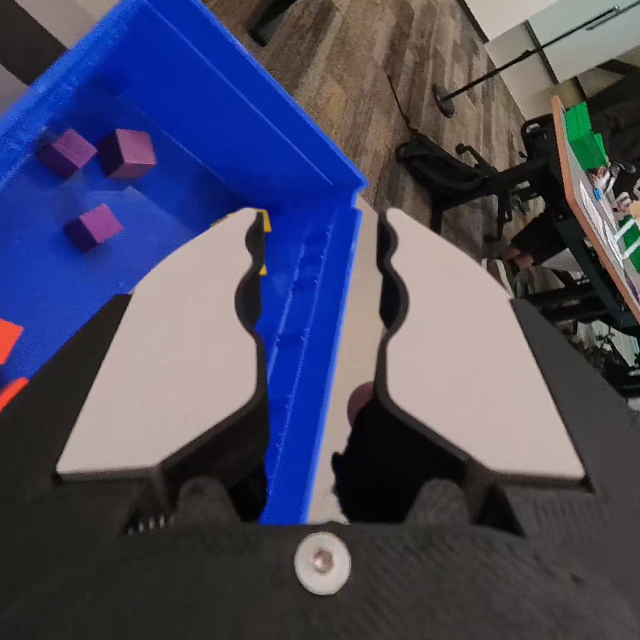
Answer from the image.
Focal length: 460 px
What's the distance to pixel (x=421, y=598) from the camera position, in cm?
Answer: 5.3cm
Could you work out the distance between pixel (x=145, y=286) and pixel (x=476, y=47), in cm?
Answer: 475.0cm
How much is the distance from pixel (x=94, y=489) to pixel (x=421, y=598), in cm?
Answer: 4.2cm
Give me the range from the camera to pixel (x=31, y=199). [cm]
Answer: 26.9cm
How far does the camera sit from pixel (x=94, y=489), in cm?
Answer: 6.5cm
Tell me which of pixel (x=426, y=144) and pixel (x=145, y=286) sits nearer to the lens.
Answer: pixel (x=145, y=286)
Report the depth value at pixel (x=476, y=47). [cm]
Answer: 382.0cm
Estimate the real-world distance between pixel (x=426, y=144) and pixel (x=31, y=199). [cm]
Answer: 235.0cm
